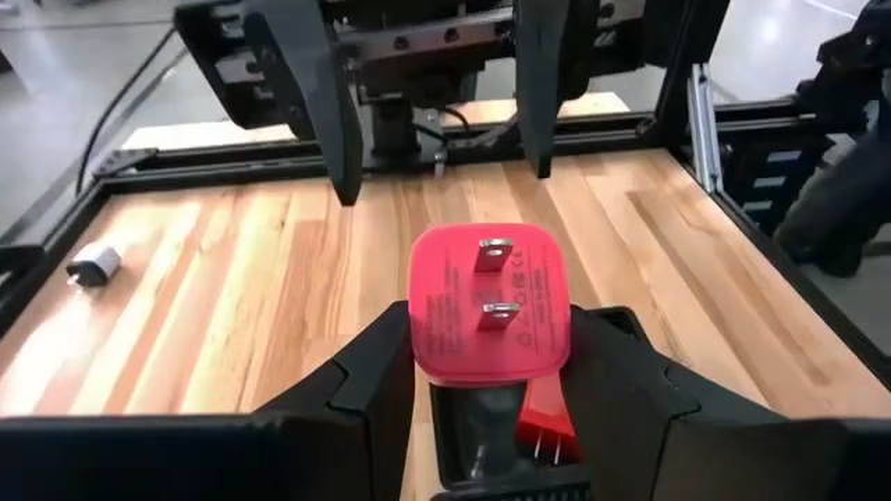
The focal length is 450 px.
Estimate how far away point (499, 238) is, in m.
0.105
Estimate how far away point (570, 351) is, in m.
0.097
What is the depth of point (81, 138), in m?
2.615
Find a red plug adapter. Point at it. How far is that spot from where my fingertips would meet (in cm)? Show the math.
Where the fingertips would meet: at (490, 333), depth ≈ 11.0 cm
Red plug adapter: at (487, 273), depth ≈ 10.4 cm
Ahead = object depth - fingertip depth = 10.4 - 11.0 = -0.6 cm
Right of the fingertips ≈ -0.1 cm
Down from the fingertips ≈ -1.5 cm
Total distance = sqrt(ahead^2 + right^2 + down^2) = sqrt((-0.6)^2 + (-0.1)^2 + (-1.5)^2) = 1.6 cm
